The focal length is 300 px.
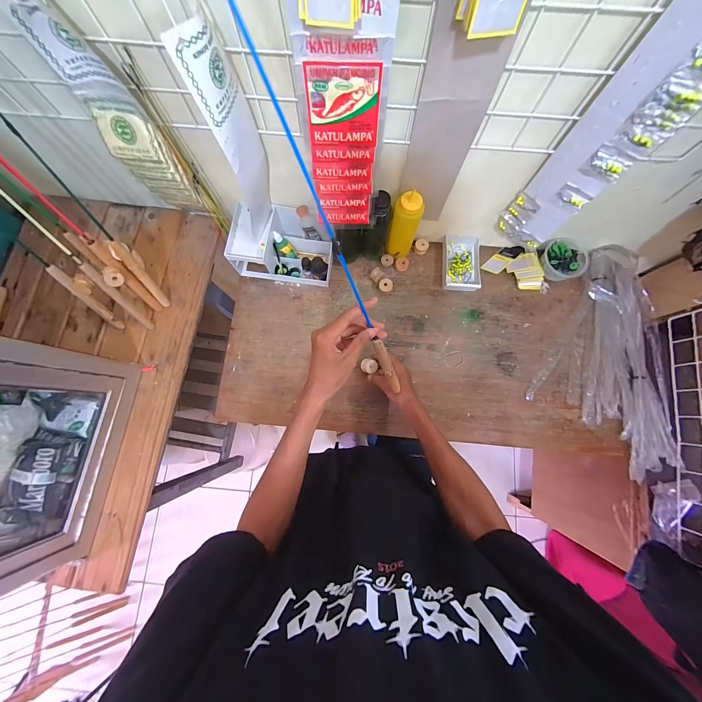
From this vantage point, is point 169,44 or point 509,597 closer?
point 509,597

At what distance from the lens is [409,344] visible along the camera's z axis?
71.6cm

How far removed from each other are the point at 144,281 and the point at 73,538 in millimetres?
469

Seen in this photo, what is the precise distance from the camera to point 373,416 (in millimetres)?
681

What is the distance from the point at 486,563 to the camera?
0.31 metres

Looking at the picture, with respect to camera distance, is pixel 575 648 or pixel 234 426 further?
pixel 234 426

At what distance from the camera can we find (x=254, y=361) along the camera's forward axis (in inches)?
27.68

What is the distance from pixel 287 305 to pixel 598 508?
1032 mm

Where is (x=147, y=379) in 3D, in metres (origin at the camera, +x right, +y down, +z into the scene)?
(-0.422, 0.060, 0.615)

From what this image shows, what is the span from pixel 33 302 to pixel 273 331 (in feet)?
1.71

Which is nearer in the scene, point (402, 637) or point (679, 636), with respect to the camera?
point (402, 637)

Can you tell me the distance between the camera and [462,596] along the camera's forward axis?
0.26 metres

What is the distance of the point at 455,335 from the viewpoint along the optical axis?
71.4 centimetres

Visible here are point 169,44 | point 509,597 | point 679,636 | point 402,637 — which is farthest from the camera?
point 679,636

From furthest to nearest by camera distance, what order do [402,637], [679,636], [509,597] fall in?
[679,636]
[509,597]
[402,637]

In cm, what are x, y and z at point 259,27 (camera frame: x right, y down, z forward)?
(-11.3, -39.9, 36.5)

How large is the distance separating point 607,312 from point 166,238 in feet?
3.36

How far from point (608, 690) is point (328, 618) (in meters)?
0.19

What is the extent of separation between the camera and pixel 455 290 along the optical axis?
73.9 cm

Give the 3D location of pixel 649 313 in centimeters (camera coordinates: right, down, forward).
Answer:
(72.0, -9.0, 71.3)

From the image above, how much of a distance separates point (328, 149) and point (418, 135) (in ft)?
0.49

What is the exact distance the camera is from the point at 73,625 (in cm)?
110.5

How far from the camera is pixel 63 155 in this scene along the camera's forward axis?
59.9cm
